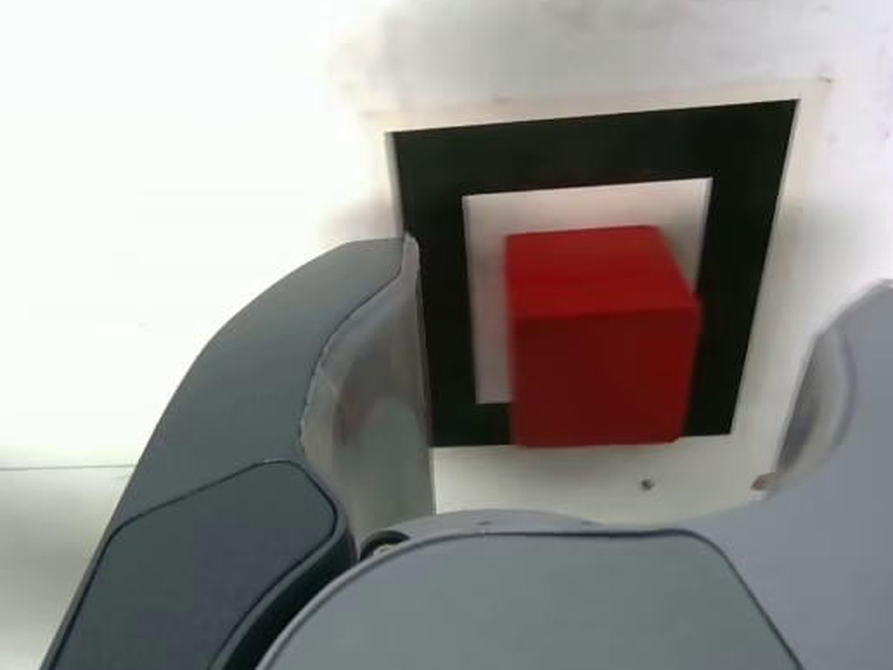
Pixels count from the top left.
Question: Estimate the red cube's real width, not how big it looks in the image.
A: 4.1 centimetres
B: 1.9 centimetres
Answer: A

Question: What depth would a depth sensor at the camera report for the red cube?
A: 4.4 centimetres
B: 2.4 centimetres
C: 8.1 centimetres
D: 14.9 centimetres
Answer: D

